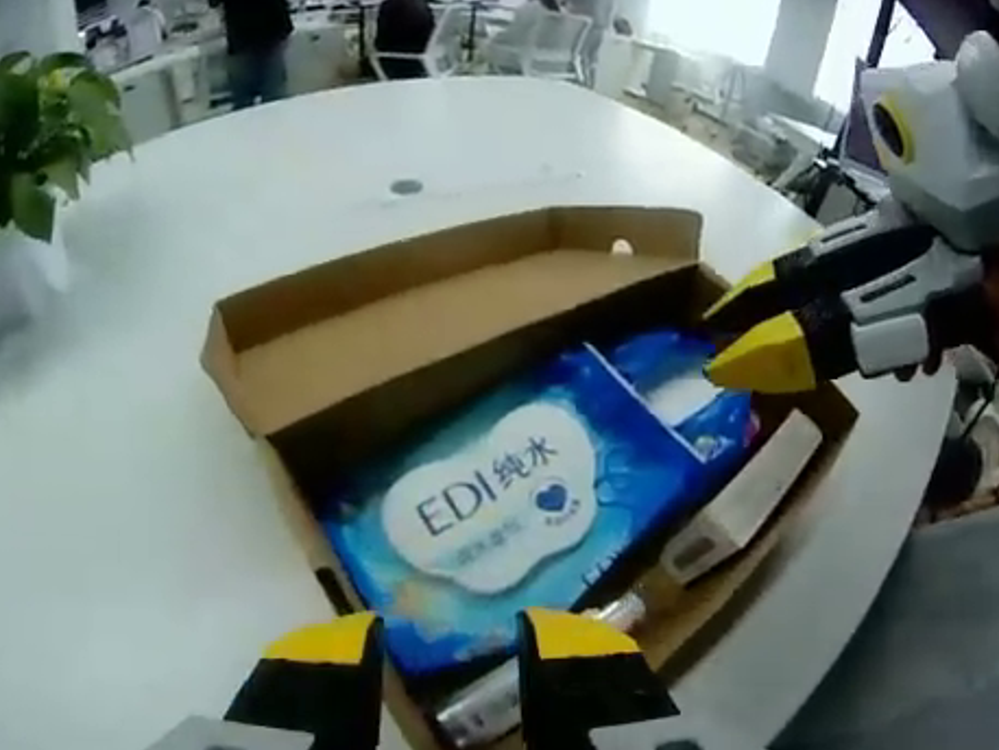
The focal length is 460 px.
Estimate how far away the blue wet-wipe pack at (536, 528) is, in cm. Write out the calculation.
Physical span ≈ 11.0 cm
Opposite edges: (465, 411), (580, 599)
Span in pixels = √((580 − 465)² + (599 − 411)²) = 220 px
Depth = focal length × physical span / span in pixels = 460 × 11.0 / 220 = 23.0 cm
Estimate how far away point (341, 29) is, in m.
2.09
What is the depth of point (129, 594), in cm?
20.7
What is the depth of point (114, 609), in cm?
20.0
